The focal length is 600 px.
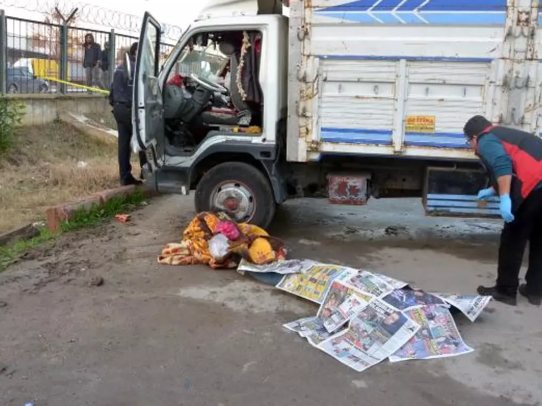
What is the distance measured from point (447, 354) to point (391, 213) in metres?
4.10

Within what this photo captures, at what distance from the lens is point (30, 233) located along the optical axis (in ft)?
20.0

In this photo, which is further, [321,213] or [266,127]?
[321,213]

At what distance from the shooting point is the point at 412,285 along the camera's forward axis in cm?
493

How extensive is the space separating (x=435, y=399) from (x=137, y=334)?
1872 mm

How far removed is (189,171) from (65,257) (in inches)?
59.5

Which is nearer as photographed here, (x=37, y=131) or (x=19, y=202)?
(x=19, y=202)

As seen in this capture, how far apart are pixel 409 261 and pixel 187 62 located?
10.1 ft

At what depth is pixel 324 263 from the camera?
5.40m

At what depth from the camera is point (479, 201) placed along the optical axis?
577 cm

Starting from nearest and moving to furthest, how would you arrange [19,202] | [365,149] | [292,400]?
[292,400]
[365,149]
[19,202]

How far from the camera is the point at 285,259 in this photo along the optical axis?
530cm

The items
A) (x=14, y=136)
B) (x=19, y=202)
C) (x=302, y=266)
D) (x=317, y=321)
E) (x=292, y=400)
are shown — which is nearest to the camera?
(x=292, y=400)

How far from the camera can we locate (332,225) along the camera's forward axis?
695cm

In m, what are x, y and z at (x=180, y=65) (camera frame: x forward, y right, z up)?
(6.25, -0.96, 1.44)

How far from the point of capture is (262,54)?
18.9 ft

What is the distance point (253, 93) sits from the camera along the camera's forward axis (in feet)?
19.5

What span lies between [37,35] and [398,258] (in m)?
8.02

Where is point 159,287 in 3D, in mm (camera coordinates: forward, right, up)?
(4716, -885, -673)

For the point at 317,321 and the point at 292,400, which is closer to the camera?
the point at 292,400

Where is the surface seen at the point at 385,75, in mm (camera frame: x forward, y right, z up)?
(5543, 1061, 1189)

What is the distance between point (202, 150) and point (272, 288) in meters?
1.90

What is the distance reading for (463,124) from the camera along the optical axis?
216 inches
